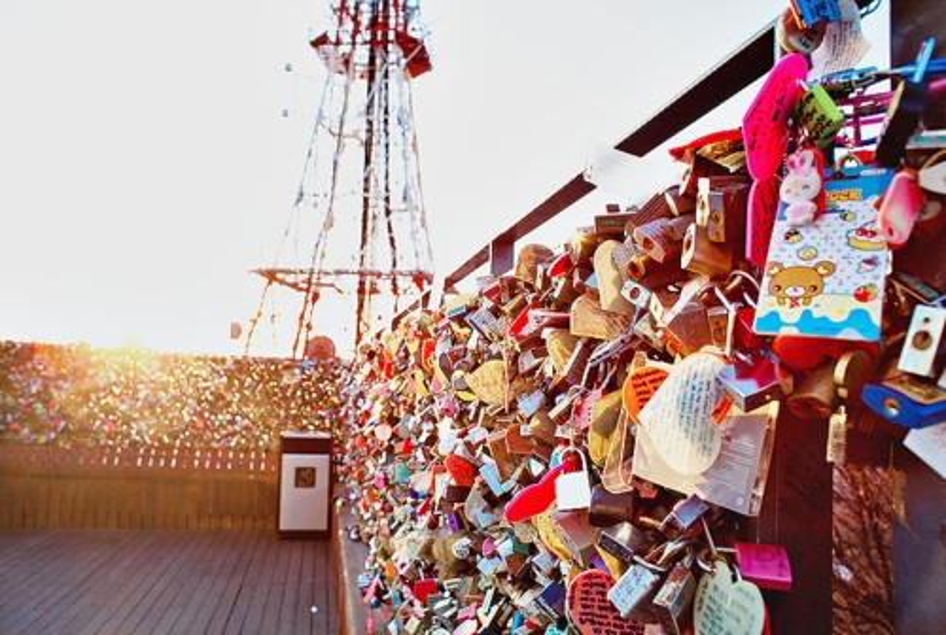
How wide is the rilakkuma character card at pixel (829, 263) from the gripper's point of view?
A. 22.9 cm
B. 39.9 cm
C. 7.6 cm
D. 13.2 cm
C
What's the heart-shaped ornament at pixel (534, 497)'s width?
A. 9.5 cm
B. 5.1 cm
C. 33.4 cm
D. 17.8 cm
A
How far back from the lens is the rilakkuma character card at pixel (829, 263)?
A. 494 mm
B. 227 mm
A
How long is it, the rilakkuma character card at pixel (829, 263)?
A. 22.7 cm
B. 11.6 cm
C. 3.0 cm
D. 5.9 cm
B
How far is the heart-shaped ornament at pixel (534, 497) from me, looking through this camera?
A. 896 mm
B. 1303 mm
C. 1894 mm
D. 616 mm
A
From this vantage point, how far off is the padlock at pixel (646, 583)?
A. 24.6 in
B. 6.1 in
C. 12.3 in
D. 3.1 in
A
